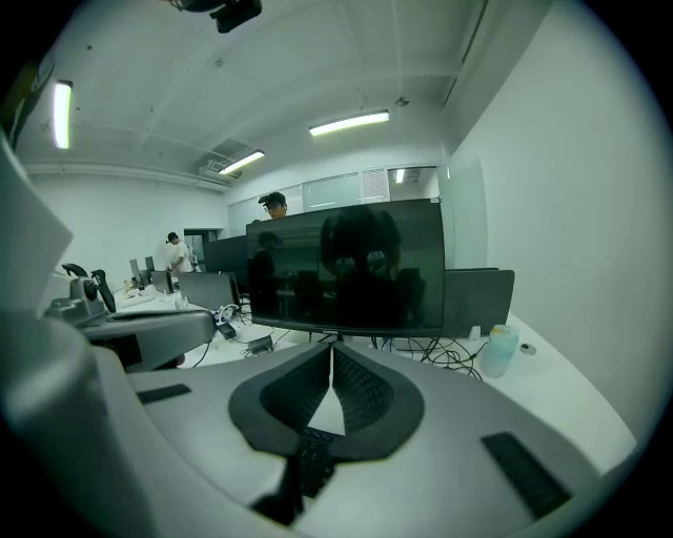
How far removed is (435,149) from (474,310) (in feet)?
9.60

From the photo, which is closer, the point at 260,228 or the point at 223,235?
the point at 260,228

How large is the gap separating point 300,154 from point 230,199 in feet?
7.11

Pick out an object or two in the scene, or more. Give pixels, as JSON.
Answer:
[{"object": "keyboard", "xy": [305, 447]}]

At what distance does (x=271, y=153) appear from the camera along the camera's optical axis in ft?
9.41

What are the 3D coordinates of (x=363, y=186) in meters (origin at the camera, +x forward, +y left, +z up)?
(2.560, -0.466, 1.394)

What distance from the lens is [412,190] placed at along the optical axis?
8.275ft

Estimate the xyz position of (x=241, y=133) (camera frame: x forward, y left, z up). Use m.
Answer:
(2.275, 1.859, 2.599)

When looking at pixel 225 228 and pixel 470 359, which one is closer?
pixel 470 359

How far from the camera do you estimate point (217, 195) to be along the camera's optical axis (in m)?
3.36

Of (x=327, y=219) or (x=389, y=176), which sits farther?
(x=389, y=176)

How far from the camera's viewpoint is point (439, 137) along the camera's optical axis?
1961 millimetres

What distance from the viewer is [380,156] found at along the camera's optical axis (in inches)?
92.68

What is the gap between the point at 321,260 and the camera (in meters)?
0.44

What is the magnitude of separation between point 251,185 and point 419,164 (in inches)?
136.79

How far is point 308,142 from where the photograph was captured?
103.02 inches

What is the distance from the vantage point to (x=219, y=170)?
2509 mm

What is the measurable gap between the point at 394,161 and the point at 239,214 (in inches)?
140.74
